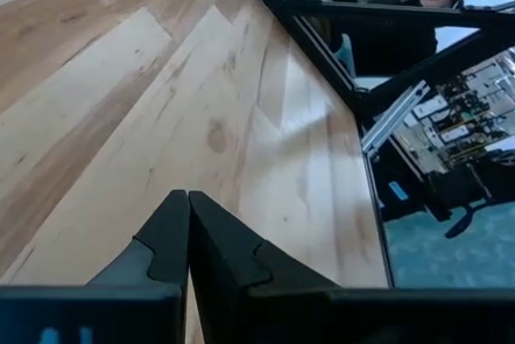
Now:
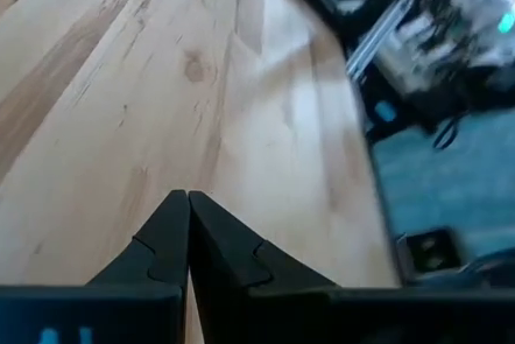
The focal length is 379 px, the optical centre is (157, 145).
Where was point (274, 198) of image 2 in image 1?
hidden
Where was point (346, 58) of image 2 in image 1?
[361, 135]
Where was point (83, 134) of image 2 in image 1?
[112, 193]
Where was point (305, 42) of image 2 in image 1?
[323, 117]
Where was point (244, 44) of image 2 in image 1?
[264, 116]
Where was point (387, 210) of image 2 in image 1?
hidden
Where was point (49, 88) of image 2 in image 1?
[86, 146]
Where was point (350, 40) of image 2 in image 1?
[365, 118]
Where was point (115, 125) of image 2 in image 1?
[142, 186]
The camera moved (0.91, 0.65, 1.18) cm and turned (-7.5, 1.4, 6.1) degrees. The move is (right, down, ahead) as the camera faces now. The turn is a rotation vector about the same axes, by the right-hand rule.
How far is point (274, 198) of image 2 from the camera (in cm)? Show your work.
Match in image 1: hidden, so can't triangulate
Depth by eye ≈ 25.7 cm
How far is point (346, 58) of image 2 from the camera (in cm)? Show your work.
Match in image 1: (361, 135)
Lens distortion: small
Without the rotation = (361, 135) rotated by (7.5, -1.4, -6.1) degrees = (347, 64)
Disparity in y = 64 − 58 = 6 px, too small to triangulate
Depth by eye ≈ 59.9 cm
